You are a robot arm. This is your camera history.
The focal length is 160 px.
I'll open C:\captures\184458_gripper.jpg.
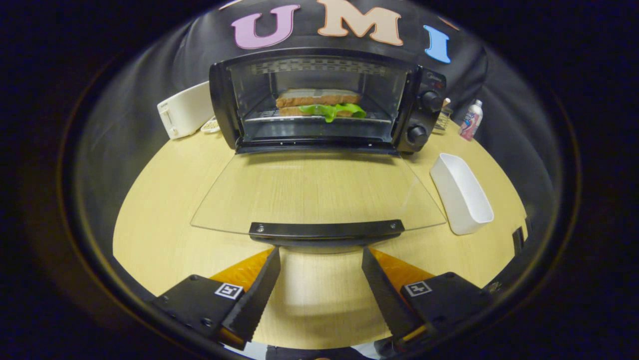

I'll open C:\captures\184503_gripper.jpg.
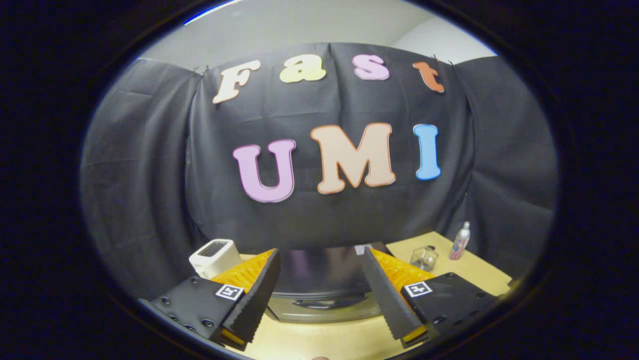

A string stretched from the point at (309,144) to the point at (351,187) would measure 0.274 m.
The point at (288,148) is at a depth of 0.653 m.
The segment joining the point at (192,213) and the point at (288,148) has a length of 0.681 m.
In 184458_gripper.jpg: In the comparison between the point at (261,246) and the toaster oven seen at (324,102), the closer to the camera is the point at (261,246).
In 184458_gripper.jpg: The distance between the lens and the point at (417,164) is 0.270 m.
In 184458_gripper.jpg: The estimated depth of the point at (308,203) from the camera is 0.202 m.
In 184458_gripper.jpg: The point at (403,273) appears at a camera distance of 0.088 m.
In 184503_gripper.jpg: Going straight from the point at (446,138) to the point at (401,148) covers 0.343 m.
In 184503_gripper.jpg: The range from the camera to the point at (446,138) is 0.687 m.
